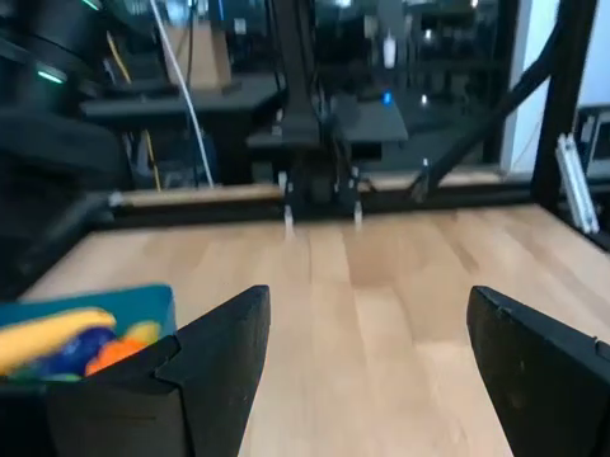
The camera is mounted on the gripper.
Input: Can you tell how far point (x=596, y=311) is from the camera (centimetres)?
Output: It's 39 cm away.
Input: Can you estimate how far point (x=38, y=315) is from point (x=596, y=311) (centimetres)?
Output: Somewhere around 52 cm.
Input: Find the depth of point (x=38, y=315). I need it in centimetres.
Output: Close to 36 cm.
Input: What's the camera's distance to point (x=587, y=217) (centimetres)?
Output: It's roughly 55 cm from the lens.
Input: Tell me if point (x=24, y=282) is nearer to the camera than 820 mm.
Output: Yes.
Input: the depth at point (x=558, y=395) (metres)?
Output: 0.07 m or so.
